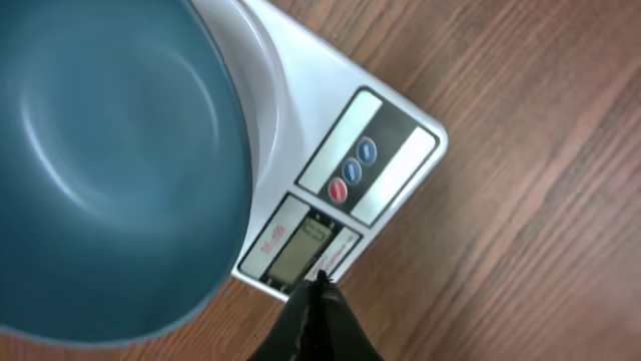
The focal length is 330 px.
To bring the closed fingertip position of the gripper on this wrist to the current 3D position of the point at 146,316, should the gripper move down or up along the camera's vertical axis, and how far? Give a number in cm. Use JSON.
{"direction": "down", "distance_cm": 2.5}

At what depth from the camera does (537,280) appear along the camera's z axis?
0.22 metres

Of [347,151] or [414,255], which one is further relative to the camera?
[414,255]

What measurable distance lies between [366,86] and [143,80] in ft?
0.36

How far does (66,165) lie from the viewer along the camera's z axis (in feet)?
0.56

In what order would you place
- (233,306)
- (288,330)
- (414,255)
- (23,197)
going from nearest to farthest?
(288,330), (23,197), (414,255), (233,306)

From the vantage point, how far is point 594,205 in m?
0.20

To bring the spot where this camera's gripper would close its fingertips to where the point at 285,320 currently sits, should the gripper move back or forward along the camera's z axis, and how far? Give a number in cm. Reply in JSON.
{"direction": "back", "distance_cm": 2.7}

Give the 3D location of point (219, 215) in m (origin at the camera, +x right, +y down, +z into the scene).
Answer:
(-0.048, 0.016, 0.152)

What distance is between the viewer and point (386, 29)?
17.8 centimetres

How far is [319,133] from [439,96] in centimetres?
7.3

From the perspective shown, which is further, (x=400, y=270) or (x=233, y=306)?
(x=233, y=306)

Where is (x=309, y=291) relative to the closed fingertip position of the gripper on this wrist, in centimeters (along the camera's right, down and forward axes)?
(-0.2, -0.5, -1.1)

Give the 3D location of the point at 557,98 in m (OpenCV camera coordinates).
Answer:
(0.132, -0.046, 0.180)

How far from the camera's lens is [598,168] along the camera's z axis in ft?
0.62

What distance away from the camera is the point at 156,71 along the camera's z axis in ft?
0.51

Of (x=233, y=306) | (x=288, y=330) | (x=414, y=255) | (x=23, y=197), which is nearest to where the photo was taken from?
(x=288, y=330)

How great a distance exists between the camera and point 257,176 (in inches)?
7.38

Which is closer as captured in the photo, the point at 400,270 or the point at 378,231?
the point at 378,231

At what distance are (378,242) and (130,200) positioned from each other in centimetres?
15.2

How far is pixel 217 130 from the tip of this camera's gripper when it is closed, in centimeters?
10.0

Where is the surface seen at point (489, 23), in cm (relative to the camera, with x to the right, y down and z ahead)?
(8.9, -8.4, 17.2)

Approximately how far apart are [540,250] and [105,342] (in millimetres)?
245

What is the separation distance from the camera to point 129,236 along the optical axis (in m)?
0.17

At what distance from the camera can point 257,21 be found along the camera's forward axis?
159mm

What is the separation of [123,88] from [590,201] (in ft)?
0.89

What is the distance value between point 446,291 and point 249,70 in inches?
7.57
